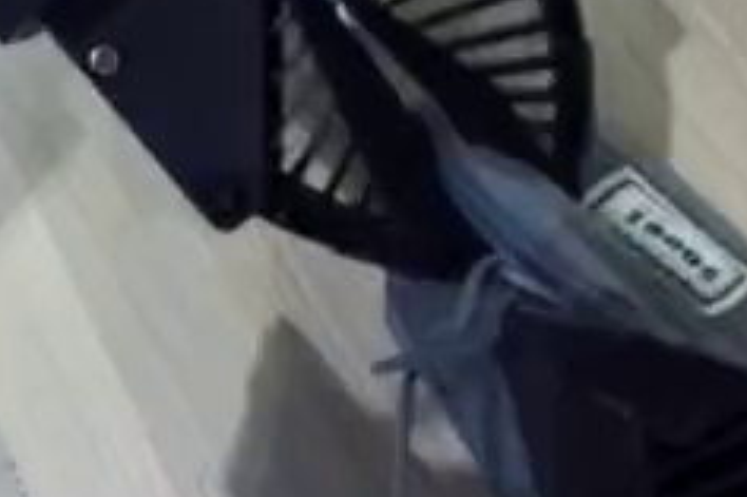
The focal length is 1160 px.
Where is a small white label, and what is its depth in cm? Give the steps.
Pixel: (621, 197)
Endpoints: (607, 177), (741, 303)
Size in the image = √((741 − 607)² + (303 − 177)²) = 184 px
Physical size ≈ 3.7 cm
Distance from the camera = focal length × physical size / size in the image = 1160 × 3.7 / 184 = 23.3 cm
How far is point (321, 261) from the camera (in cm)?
31.7
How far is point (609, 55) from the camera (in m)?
0.287
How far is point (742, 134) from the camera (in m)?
0.273
